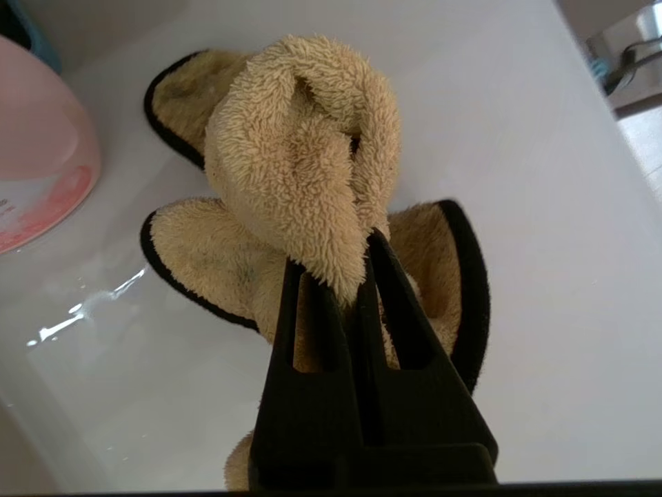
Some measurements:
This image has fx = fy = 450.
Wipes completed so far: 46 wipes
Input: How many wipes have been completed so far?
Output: 46 wipes
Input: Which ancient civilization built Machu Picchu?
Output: the Inca
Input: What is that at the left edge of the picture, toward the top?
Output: a pink container
Input: Say the depth of the counter @ (x=553, y=208).
Output: ~0.267 meters
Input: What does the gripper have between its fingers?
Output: a tan fluffy cloth
Input: For the log: distance between the counter @ (x=553, y=208) and the spot at (x=477, y=181)?
Output: ~0.049 meters
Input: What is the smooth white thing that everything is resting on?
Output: a countertop or tabletop
